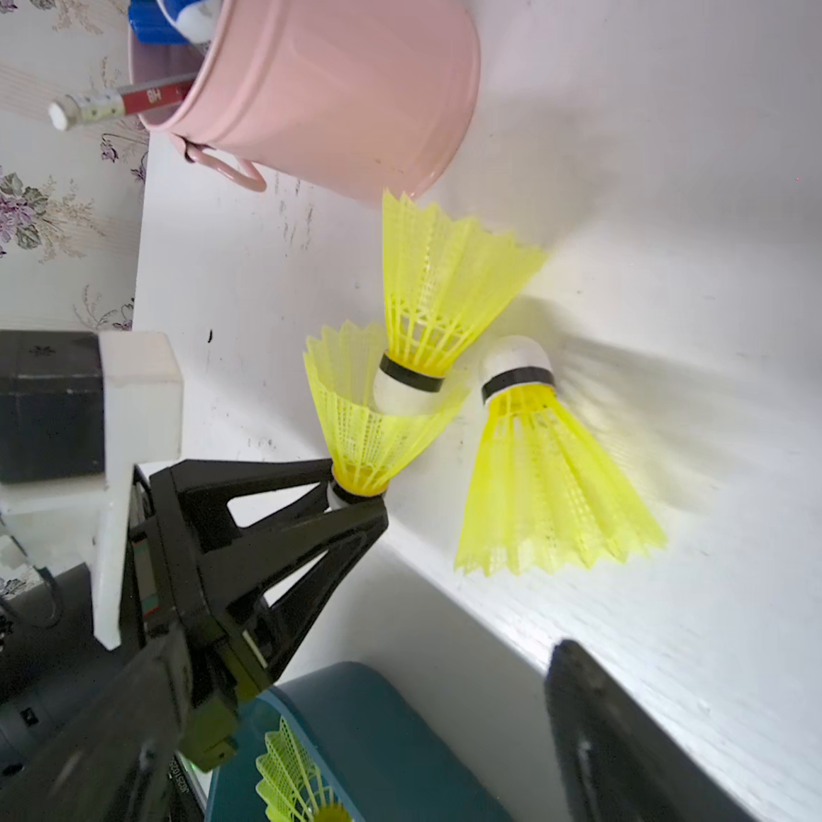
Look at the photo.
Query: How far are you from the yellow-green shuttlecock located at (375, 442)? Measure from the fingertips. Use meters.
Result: 0.099 meters.
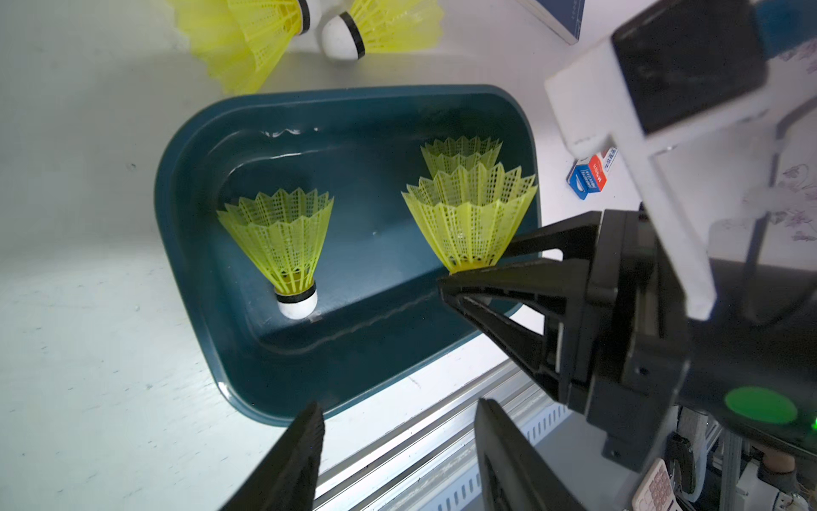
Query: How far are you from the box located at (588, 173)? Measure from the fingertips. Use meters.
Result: 0.371 meters.
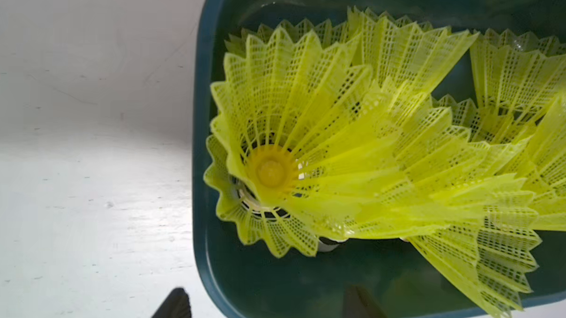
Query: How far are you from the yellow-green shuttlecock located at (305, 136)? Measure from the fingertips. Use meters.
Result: 0.064 meters.
